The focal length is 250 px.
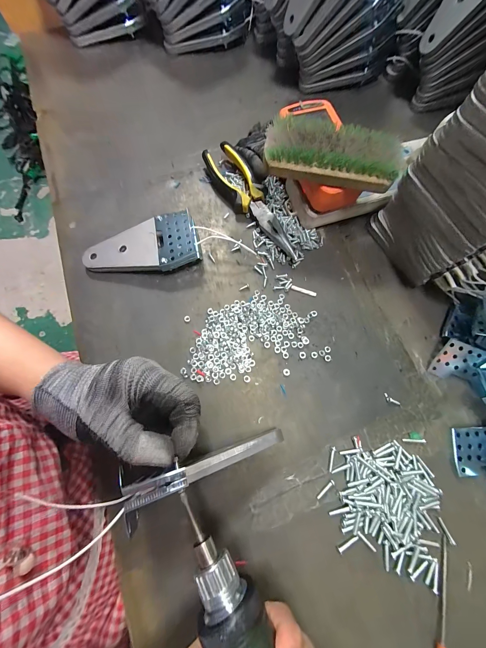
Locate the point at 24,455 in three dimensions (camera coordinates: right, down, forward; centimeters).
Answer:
(-17.6, 10.5, 20.2)

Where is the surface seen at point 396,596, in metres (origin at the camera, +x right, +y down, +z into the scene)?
(0.134, 0.239, 0.220)

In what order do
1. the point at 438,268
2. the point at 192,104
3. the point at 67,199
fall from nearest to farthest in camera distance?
the point at 438,268 → the point at 67,199 → the point at 192,104

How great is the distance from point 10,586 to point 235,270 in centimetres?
32.0

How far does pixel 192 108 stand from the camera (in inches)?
16.18

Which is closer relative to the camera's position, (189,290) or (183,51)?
(189,290)

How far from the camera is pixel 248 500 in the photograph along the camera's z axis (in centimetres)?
23.8

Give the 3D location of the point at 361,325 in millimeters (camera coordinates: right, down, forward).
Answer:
(140, 2, 296)

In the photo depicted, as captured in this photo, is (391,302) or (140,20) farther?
(140,20)

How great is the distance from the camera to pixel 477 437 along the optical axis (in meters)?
0.258

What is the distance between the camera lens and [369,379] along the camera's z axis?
277 mm

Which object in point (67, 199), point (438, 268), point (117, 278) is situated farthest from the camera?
point (67, 199)

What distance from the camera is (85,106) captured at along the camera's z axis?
0.413 m

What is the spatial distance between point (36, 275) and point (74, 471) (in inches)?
50.63

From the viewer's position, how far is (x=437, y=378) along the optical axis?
283 millimetres

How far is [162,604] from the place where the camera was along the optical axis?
0.216m

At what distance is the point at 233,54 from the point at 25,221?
1.350 metres

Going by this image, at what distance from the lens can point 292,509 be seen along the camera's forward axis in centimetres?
23.7

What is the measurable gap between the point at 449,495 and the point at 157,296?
36.7 cm

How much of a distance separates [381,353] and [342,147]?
0.217 metres

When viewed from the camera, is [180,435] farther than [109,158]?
No

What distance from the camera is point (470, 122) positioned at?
20.1cm

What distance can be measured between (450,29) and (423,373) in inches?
17.75
